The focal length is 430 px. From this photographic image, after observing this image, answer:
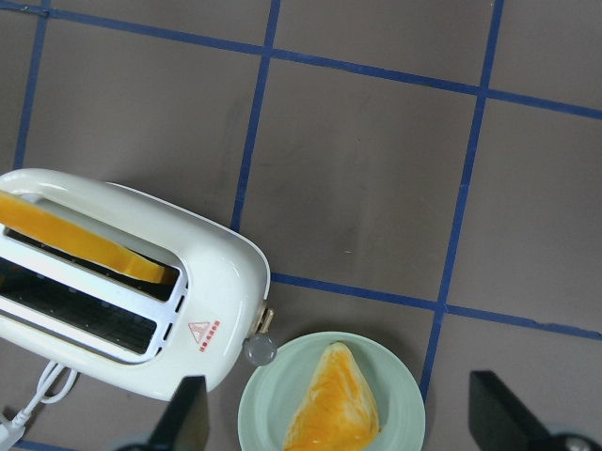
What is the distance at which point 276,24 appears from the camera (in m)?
0.471

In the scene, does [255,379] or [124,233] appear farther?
[255,379]

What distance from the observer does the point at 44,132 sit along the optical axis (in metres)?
0.475

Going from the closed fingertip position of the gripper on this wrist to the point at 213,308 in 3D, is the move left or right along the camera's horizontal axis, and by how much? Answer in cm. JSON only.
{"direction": "left", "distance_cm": 7.9}

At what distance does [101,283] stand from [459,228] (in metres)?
0.361

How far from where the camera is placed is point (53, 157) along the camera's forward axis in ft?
1.562

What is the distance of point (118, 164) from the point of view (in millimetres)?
477

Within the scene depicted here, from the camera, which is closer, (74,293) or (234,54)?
(74,293)

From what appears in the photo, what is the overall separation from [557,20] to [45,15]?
558 millimetres

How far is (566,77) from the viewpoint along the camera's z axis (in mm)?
475

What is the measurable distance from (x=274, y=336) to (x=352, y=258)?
0.405 ft

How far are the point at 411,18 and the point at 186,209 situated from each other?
32.2 cm

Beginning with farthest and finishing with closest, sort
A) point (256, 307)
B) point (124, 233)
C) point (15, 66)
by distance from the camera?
point (15, 66)
point (256, 307)
point (124, 233)

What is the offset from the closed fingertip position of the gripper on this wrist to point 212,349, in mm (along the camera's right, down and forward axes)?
(-80, 33, 157)

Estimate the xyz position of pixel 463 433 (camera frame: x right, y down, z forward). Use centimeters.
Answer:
(17.8, 24.0, 49.1)

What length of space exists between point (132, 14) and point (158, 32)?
0.034 meters

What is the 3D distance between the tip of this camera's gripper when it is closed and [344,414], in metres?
0.311

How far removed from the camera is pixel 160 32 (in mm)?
471

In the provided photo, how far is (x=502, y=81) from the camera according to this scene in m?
0.474

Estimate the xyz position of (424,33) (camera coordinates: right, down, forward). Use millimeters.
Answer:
(128, -206, 472)

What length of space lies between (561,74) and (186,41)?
16.16 inches

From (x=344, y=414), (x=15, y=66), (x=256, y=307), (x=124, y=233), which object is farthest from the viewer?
(x=15, y=66)

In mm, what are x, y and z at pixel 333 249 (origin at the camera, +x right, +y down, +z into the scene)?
(30, 30, 483)

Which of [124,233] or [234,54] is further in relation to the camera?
[234,54]

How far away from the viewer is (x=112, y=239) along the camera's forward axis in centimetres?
32.1

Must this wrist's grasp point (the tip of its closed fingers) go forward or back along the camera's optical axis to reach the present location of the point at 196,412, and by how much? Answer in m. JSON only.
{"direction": "back", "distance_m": 0.030}

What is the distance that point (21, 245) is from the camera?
321 millimetres
